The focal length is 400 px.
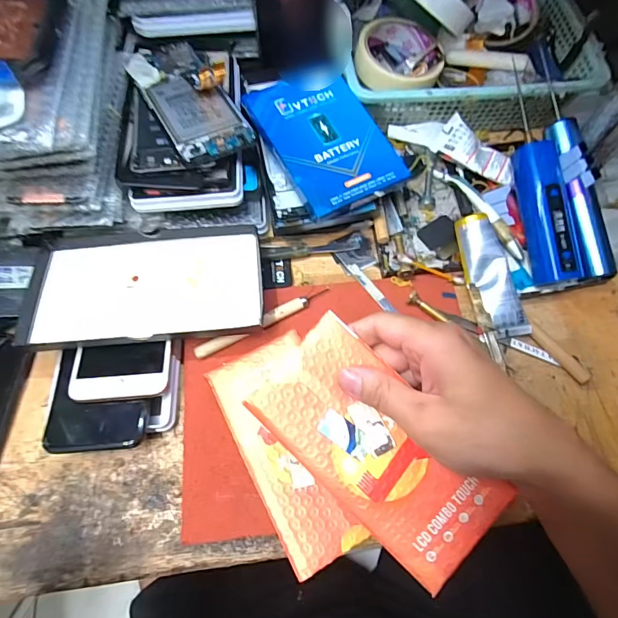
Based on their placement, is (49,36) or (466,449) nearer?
(466,449)

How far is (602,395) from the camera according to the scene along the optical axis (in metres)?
0.35

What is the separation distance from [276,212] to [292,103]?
10.6cm

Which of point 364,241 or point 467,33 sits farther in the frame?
point 467,33

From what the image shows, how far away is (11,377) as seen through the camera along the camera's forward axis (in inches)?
13.56

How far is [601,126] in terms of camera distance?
0.36 metres

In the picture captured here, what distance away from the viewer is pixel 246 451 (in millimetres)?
317

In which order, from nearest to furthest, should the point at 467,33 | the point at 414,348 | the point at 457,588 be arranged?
the point at 414,348 < the point at 457,588 < the point at 467,33

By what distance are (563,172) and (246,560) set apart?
1.406ft

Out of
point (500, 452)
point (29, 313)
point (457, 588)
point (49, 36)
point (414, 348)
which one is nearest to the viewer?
point (500, 452)

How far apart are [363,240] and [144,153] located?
0.706ft

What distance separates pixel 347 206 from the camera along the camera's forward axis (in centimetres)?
36.1

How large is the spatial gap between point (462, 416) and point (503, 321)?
0.17m

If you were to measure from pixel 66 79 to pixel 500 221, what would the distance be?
1.271 ft

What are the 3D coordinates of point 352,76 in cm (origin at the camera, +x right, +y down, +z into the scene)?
(4.3, -23.0, 39.8)

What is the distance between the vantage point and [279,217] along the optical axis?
36.7 cm

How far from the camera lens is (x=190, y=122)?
351mm

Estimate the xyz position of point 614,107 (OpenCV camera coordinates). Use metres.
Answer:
(0.261, -0.171, 0.343)

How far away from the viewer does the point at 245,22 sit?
1.302 feet

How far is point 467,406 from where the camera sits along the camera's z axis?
0.707 ft

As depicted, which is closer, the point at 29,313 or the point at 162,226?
the point at 29,313

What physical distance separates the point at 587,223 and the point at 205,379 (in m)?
0.37

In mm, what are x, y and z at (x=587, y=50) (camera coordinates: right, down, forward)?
(288, -268, 415)
